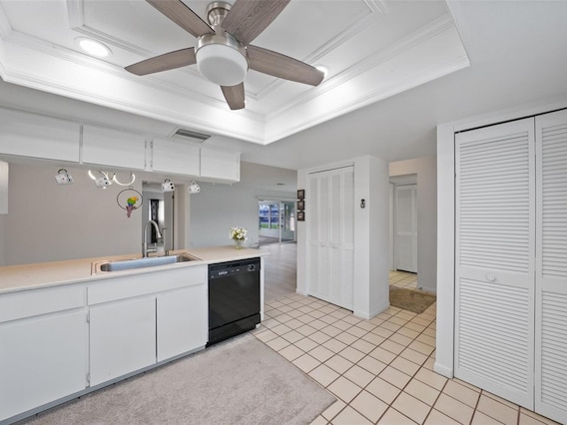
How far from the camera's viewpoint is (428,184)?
4220 millimetres

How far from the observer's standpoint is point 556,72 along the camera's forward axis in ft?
4.16

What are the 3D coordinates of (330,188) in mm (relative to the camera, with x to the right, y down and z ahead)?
(757, -384, 3661)

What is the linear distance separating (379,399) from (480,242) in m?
1.48

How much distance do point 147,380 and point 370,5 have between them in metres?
3.09

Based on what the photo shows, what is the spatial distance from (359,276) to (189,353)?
223cm

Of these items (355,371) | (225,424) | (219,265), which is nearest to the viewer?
(225,424)

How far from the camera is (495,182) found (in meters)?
1.77

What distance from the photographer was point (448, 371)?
1.99 meters

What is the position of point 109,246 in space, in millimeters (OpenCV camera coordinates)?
(-3206, 637, 4575)

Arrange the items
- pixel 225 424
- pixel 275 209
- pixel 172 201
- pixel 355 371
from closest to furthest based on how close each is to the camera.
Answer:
1. pixel 225 424
2. pixel 355 371
3. pixel 172 201
4. pixel 275 209

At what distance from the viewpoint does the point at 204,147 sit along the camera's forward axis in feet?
9.50

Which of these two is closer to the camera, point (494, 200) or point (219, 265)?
point (494, 200)

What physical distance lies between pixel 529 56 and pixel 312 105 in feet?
4.61

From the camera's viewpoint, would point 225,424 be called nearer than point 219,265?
Yes

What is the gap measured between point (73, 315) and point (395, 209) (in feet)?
18.7

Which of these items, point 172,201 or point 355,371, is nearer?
point 355,371

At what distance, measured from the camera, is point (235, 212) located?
8473 millimetres

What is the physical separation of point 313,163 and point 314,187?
0.44 metres

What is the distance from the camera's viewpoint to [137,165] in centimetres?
248

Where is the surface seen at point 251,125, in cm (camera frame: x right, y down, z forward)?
(-34, -96, 261)

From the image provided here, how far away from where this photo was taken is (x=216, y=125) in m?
2.38

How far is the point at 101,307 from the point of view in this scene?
6.50 ft
